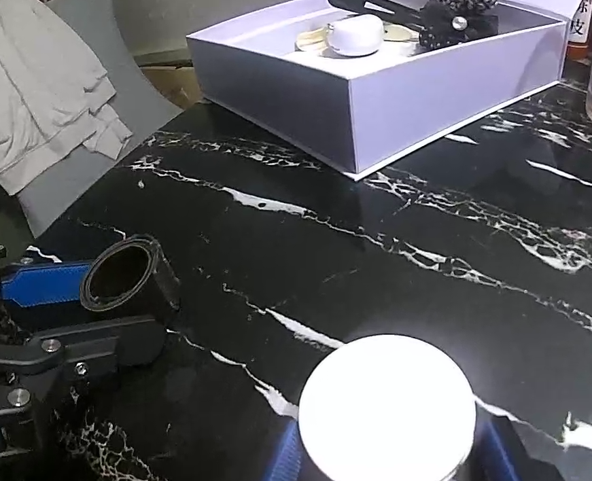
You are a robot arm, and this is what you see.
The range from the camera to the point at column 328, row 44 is 39.5 centimetres.
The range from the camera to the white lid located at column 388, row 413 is 10.4 centimetres.
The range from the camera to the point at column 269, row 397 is 14.2 centimetres.
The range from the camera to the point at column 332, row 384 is 11.6 centimetres.
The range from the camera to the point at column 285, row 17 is 37.2 centimetres.
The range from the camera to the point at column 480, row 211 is 18.9 centimetres.
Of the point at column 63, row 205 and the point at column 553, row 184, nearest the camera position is the point at column 553, row 184.
